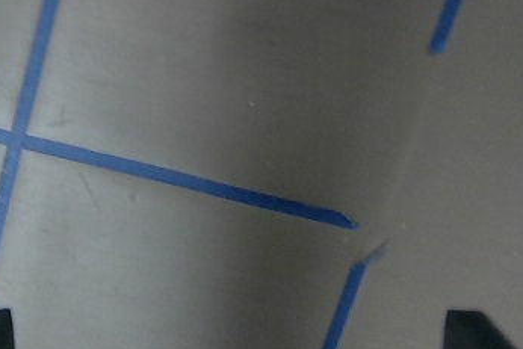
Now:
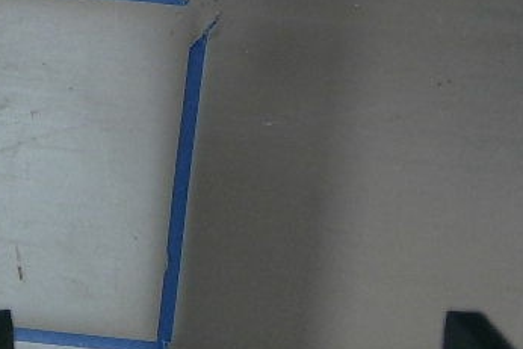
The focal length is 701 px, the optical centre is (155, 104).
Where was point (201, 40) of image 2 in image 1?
[363, 260]
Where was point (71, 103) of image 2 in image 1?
[227, 300]
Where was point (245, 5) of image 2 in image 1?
[409, 238]
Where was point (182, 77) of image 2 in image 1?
[336, 293]
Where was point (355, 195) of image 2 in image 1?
out of view
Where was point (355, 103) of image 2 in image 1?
hidden
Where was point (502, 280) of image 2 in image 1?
out of view
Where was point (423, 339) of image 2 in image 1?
out of view
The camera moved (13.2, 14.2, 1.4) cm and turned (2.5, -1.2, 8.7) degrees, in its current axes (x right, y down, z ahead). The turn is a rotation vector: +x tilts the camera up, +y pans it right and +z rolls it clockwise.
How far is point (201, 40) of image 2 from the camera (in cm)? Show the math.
Same point in image 1: (363, 260)
Lens distortion: small
Without the rotation = (363, 260) rotated by (-2.5, 1.2, -8.7) degrees = (405, 258)
Disparity in y = 258 − 40 = 218 px
Pixels from centre = 258 − 104 = 154 px
Depth = (focal length × move down − pixels from centre × move ahead) / disparity = (701 × 14.2 − 154 × 1.4) / 218 = (9954.2 − 215.6) / 218 = 9738.6 / 218 = 44.7 cm
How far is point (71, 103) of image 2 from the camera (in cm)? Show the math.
Same point in image 1: (227, 300)
Lens distortion: small
Without the rotation = (227, 300) rotated by (-2.5, 1.2, -8.7) degrees = (274, 319)
Disparity in y = 319 − 103 = 216 px
Pixels from centre = 319 − 104 = 215 px
Depth = (focal length × move down − pixels from centre × move ahead) / disparity = (701 × 14.2 − 215 × 1.4) / 216 = (9954.2 − 301) / 216 = 9653.2 / 216 = 44.7 cm
